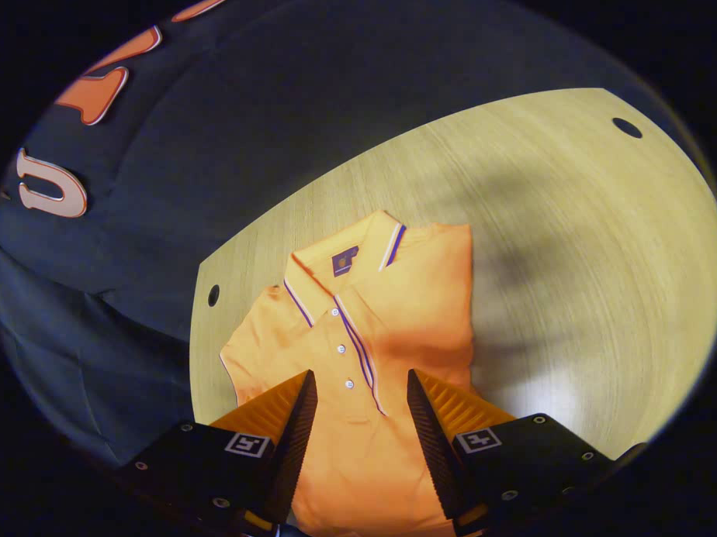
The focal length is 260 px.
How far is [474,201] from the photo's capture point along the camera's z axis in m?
0.222

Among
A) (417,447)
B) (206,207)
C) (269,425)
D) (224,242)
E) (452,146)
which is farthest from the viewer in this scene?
(224,242)

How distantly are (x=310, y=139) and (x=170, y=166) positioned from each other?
224 millimetres

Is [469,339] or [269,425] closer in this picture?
[269,425]

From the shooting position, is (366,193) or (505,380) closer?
(505,380)

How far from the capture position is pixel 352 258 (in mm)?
293

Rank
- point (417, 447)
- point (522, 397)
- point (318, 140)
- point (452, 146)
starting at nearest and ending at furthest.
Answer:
1. point (522, 397)
2. point (417, 447)
3. point (452, 146)
4. point (318, 140)

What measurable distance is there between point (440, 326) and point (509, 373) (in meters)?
0.077

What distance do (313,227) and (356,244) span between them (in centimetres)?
8.9

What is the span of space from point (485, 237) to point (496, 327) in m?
0.091

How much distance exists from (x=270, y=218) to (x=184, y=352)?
67.3 cm

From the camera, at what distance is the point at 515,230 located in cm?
19.0

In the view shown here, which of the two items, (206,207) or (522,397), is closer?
(522,397)

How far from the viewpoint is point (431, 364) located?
0.188 meters

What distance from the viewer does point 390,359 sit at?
0.209m

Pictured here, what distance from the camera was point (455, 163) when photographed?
9.78 inches

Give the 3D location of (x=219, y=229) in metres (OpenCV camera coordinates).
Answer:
(-0.301, -0.097, 0.474)

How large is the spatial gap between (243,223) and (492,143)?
0.471 meters

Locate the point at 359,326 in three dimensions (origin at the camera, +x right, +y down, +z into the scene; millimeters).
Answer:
(1, 64, 237)

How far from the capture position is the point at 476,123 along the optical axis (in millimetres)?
248

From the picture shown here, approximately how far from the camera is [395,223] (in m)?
0.269

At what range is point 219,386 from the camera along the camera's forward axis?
1.213 ft

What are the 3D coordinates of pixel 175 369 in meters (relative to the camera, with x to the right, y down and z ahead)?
(-0.624, 0.390, 0.614)
